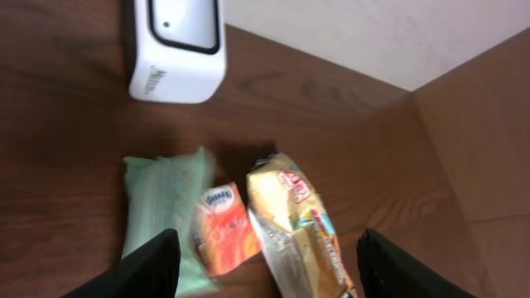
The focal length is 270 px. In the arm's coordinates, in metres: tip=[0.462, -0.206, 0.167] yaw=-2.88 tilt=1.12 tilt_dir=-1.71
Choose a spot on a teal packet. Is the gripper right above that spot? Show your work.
Teal packet: pixel (168, 182)
Spot straight below the gripper: (128, 273)
Offset right in the picture ≈ 0.003 m
Offset up in the picture ≈ 0.065 m
Picture right, in the arm's axes = (cos(yaw), sin(yaw)) = (cos(-2.88), sin(-2.88)) = (-0.966, -0.259)
Picture up, in the arm's axes = (-sin(yaw), cos(yaw)) = (0.259, -0.966)
Move = offset right × picture right + offset up × picture up = 0.003 × (-0.966, -0.259) + 0.065 × (0.259, -0.966) = (0.014, -0.064) m
New position = tip + move = (0.462, -0.206) + (0.014, -0.064) = (0.476, -0.270) m
Length of the move = √(0.014² + (-0.064)²) = 0.066 m
Lined up (within 0.02 m)? 0.066 ≥ 0.02, so no
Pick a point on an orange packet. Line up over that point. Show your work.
Orange packet: pixel (228, 244)
Spot straight below the gripper: (128, 273)
Offset right in the picture ≈ 0.070 m
Offset up in the picture ≈ 0.027 m
Picture right, in the arm's axes = (cos(yaw), sin(yaw)) = (cos(-2.88), sin(-2.88)) = (-0.966, -0.259)
Picture up, in the arm's axes = (-sin(yaw), cos(yaw)) = (0.259, -0.966)
Move = offset right × picture right + offset up × picture up = 0.070 × (-0.966, -0.259) + 0.027 × (0.259, -0.966) = (-0.061, -0.044) m
New position = tip + move = (0.462, -0.206) + (-0.061, -0.044) = (0.401, -0.250) m
Length of the move = √((-0.061)² + (-0.044)²) = 0.075 m
Lined up already (within 0.02 m)? 0.075 ≥ 0.02, so no
